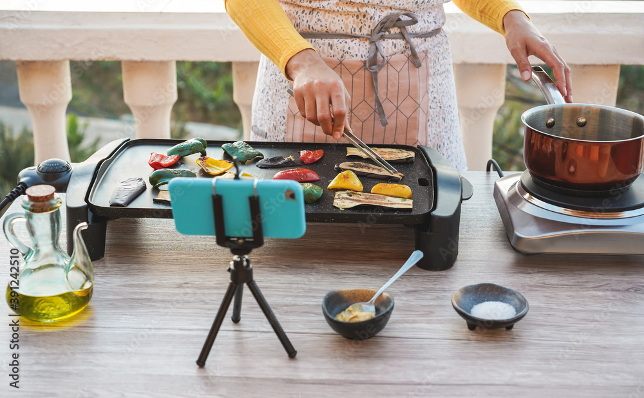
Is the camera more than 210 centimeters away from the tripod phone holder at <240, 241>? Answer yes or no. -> no
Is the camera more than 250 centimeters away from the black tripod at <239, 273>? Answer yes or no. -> no
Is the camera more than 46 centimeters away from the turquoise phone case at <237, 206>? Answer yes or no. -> yes
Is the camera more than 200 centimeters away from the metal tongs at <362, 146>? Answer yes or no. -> no
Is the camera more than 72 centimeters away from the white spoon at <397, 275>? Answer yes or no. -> yes
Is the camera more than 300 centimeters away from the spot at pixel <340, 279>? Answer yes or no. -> no
